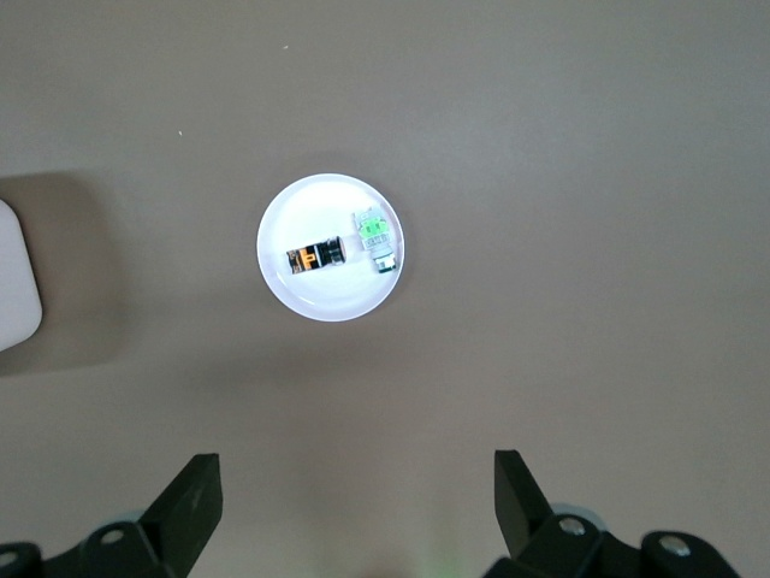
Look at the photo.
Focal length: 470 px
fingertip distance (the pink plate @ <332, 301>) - 0.449 m
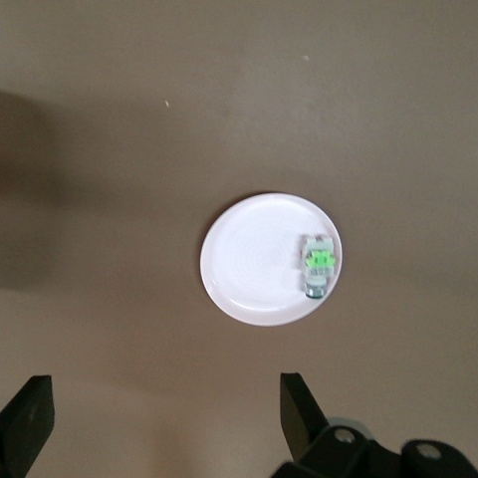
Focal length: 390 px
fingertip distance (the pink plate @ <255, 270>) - 0.368 m
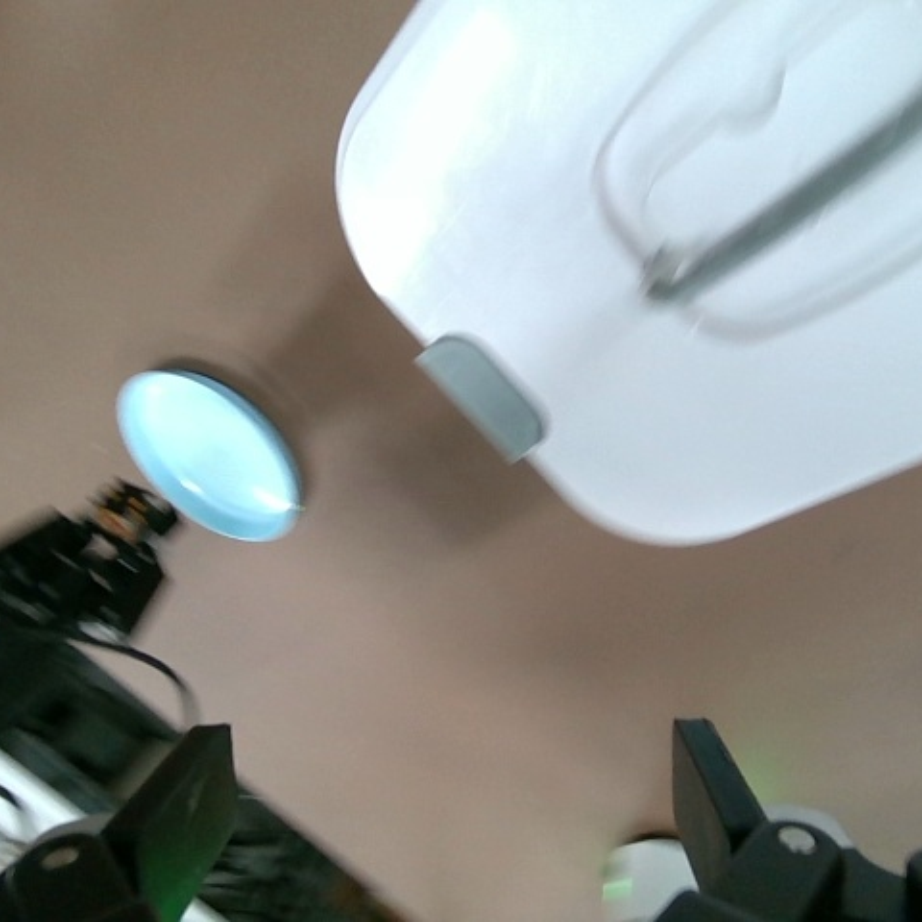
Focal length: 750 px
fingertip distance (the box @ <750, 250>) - 0.186 m
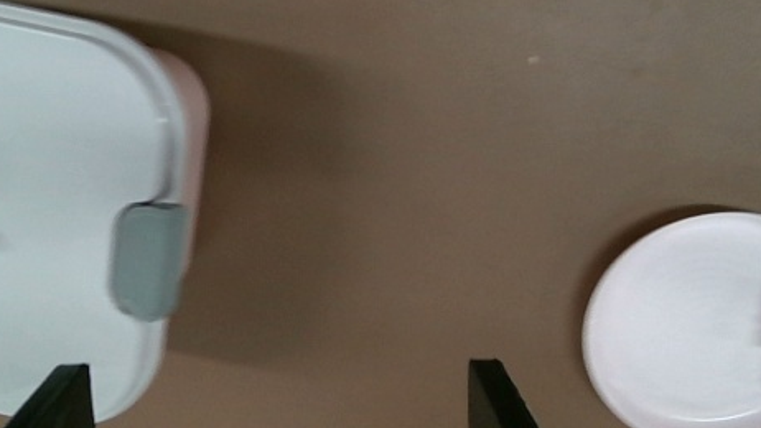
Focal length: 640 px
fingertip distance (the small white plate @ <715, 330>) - 0.430 m
